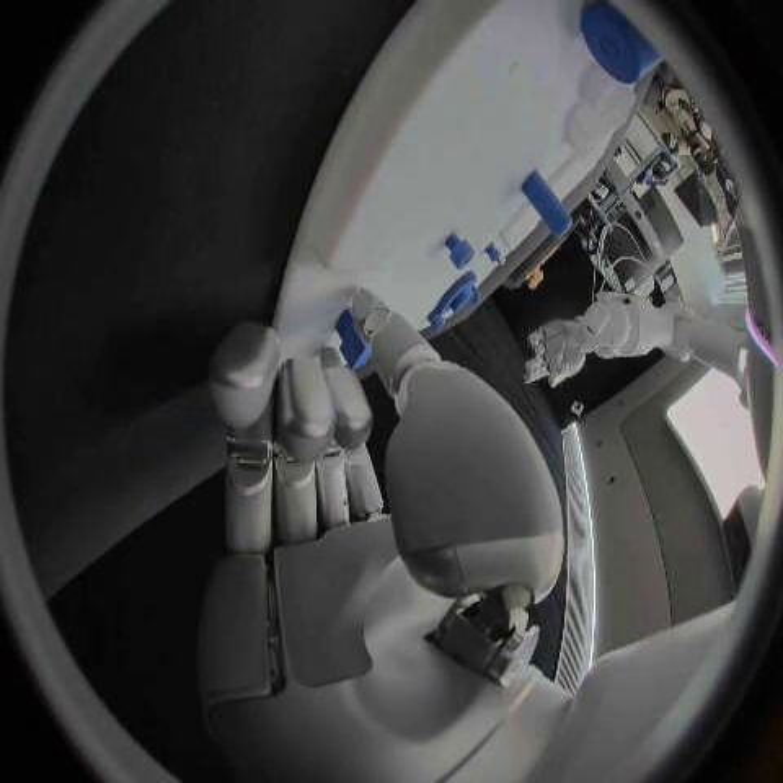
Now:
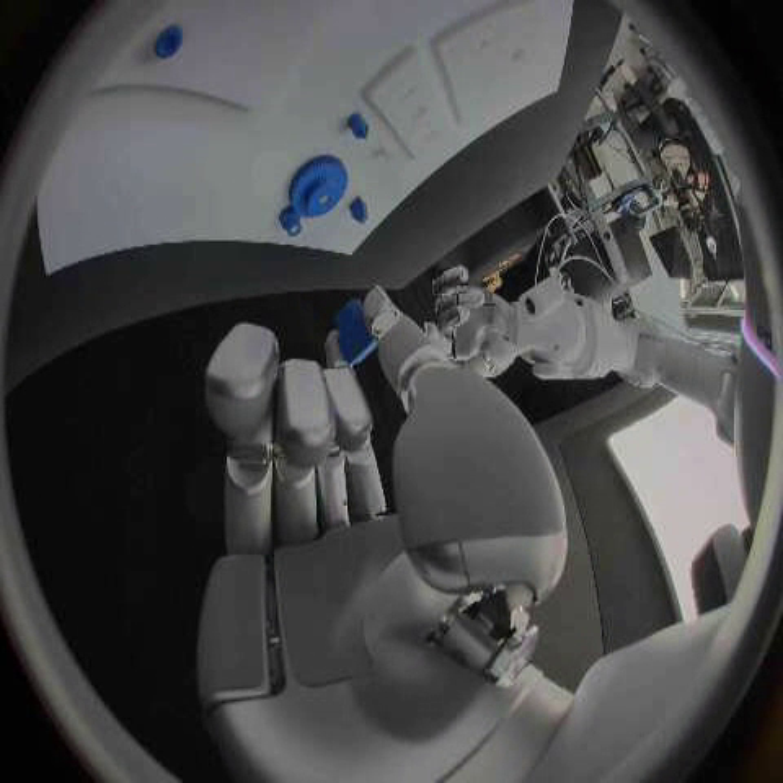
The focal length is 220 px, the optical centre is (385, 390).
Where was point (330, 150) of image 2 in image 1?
[470, 267]
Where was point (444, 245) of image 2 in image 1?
[505, 275]
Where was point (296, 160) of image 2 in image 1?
[451, 280]
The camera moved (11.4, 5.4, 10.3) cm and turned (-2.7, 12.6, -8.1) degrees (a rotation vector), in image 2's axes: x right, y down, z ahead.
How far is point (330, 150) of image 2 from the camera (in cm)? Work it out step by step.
In image 1: (470, 267)
Lens distortion: too large to triangulate
Depth by eye: about 14.9 cm
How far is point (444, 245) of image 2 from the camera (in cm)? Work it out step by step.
In image 1: (505, 275)
Lens distortion: too large to triangulate
Depth by eye: about 56.8 cm
